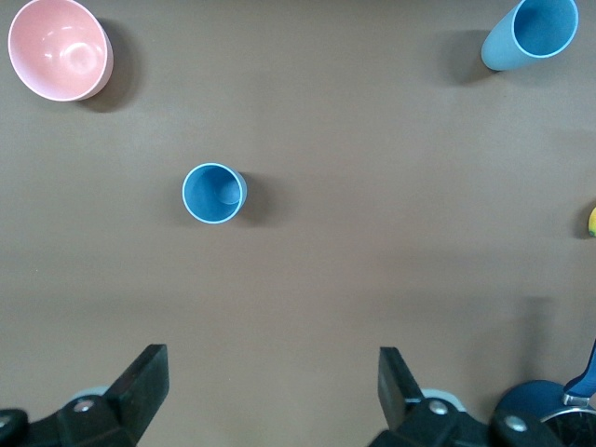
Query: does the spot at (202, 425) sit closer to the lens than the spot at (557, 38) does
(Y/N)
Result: N
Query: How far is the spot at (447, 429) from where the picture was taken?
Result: 0.095 metres
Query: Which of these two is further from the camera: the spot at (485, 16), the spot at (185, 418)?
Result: The spot at (185, 418)
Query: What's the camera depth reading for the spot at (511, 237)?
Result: 0.572 metres
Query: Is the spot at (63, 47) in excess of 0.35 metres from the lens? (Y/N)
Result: Y
